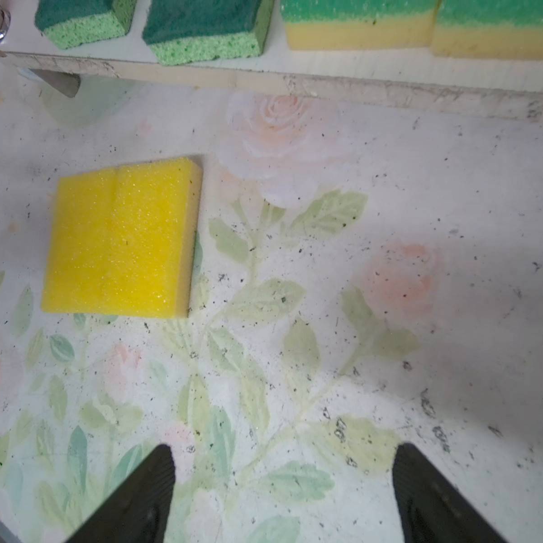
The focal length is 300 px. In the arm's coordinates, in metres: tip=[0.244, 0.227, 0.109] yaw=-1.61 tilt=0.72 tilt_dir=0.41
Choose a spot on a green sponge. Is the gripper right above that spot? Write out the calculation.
Green sponge: pixel (194, 30)
Spot straight below the gripper: (339, 400)
Offset right in the image ≈ -0.053 m
Offset up in the image ≈ 0.183 m
Image right, in the arm's axes = (cos(yaw), sin(yaw)) = (cos(-1.61), sin(-1.61)) = (-0.039, -0.999)
Image up, in the arm's axes = (-sin(yaw), cos(yaw)) = (0.999, -0.039)
Move = offset right * image right + offset up * image up = -0.053 * (-0.039, -0.999) + 0.183 * (0.999, -0.039) = (0.185, 0.046) m
New position = tip + move = (0.244, 0.227) + (0.185, 0.046) = (0.429, 0.273) m
Distance to move = sqrt(0.185^2 + 0.046^2) = 0.191 m
Lined up (within 0.02 m)? 0.191 >= 0.02, so no
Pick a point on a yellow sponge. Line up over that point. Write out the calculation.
Yellow sponge: pixel (127, 210)
Spot straight below the gripper: (339, 400)
Offset right in the image ≈ -0.160 m
Offset up in the image ≈ 0.131 m
Image right, in the arm's axes = (cos(yaw), sin(yaw)) = (cos(-1.61), sin(-1.61)) = (-0.039, -0.999)
Image up, in the arm's axes = (-sin(yaw), cos(yaw)) = (0.999, -0.039)
Move = offset right * image right + offset up * image up = -0.160 * (-0.039, -0.999) + 0.131 * (0.999, -0.039) = (0.137, 0.155) m
New position = tip + move = (0.244, 0.227) + (0.137, 0.155) = (0.381, 0.382) m
Distance to move = sqrt(0.137^2 + 0.155^2) = 0.207 m
Lined up before moving (within 0.02 m)? 0.207 >= 0.02, so no
